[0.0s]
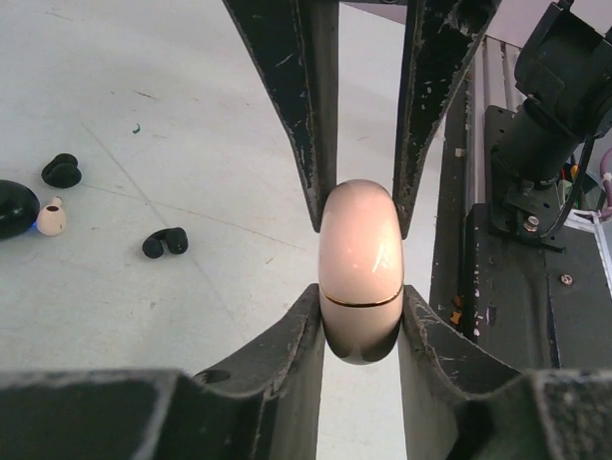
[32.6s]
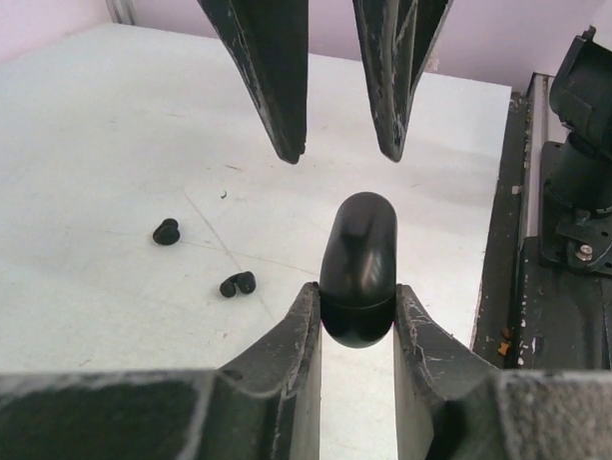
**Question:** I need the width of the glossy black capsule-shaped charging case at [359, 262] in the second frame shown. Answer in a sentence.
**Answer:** I'd say 24 mm.

